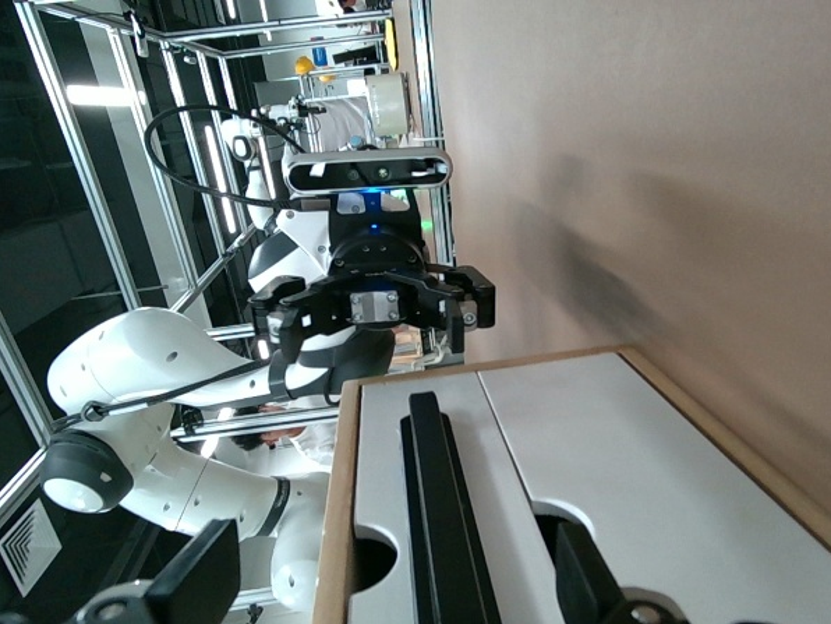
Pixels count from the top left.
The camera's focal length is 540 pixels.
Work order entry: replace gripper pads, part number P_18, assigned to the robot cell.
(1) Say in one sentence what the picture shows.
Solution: A white robot arm with a black gripper reaches out near a white-panelled box with wood-coloured edges in a workspace framed by metal bars.
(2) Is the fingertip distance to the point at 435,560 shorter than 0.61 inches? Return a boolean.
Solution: False
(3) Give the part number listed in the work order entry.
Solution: P_18
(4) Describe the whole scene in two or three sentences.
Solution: The view is turned on its side and shows a white robot arm with a black gripper and a camera mounted near its wrist. In front is a box-like piece with white panels, wood-coloured edges and curved cutouts, next to a plain tan surface. Metal framing, bright strip lights and a dark ceiling area fill the background.
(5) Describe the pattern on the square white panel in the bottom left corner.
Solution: Nested dark angled stripes
